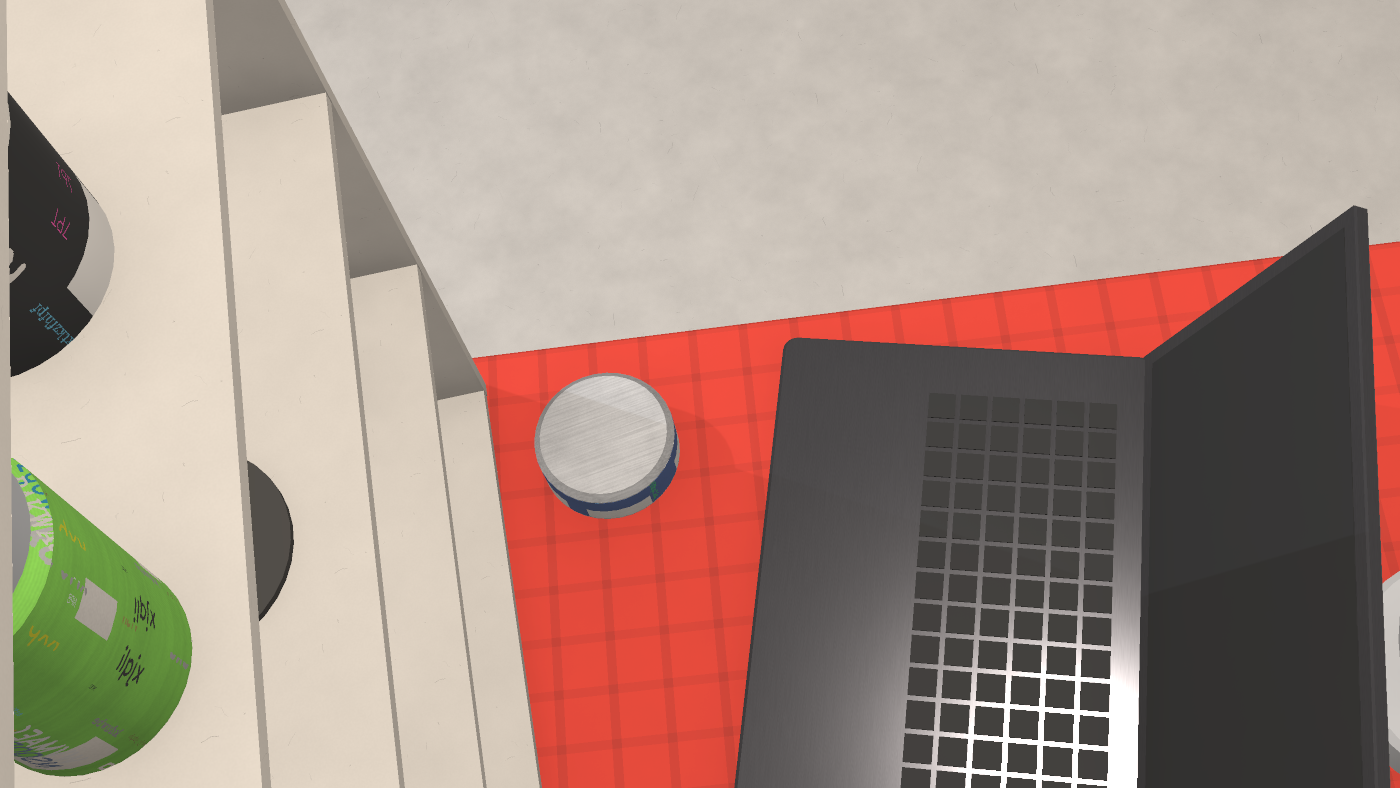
Q: Which one's nearer, the laptop at 1082,556 or the spot at pixel 1230,24?
A: the laptop at 1082,556
Q: Tell me the distance from the camera to the spot at pixel 1092,559.
A: 101.1 cm
Q: Any idea how far the can at 607,445 is from the laptop at 1082,556?
A: 28.4 cm
Q: What is the true 3D distance from the spot at pixel 1092,559 to the spot at pixel 885,452?
A: 13.6 cm
